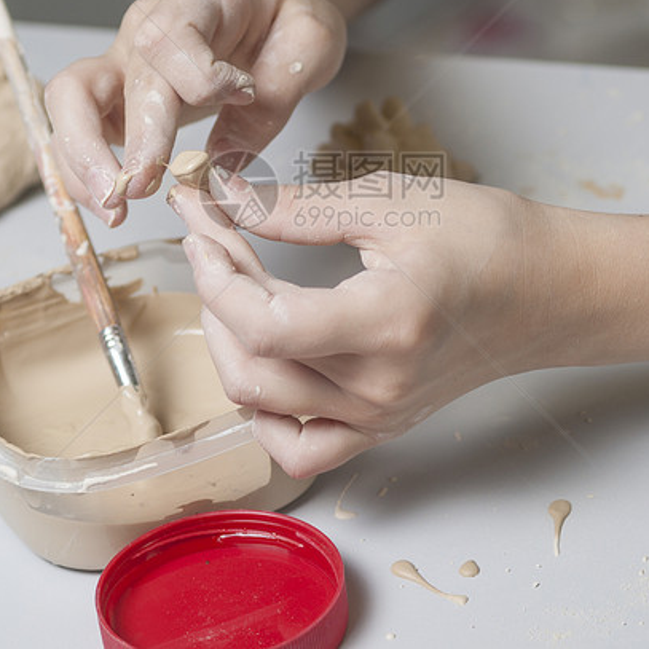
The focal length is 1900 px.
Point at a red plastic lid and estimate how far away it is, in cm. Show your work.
Position in the image: (225, 587)
Opposite edges: (94, 593), (343, 581)
Apparent size = sqrt((343 - 94)^2 + (593 - 581)^2) = 249 px
Actual size: about 8.0 cm
Distance = focal length * actual size / apparent size = 1900 * 8.0 / 249 = 61.0 cm
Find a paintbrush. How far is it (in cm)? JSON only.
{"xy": [56, 185], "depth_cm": 72.5}
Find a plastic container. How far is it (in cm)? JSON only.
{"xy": [114, 480], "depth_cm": 61.9}
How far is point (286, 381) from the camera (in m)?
0.60
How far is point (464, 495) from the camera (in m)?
0.65
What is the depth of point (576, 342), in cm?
65.3
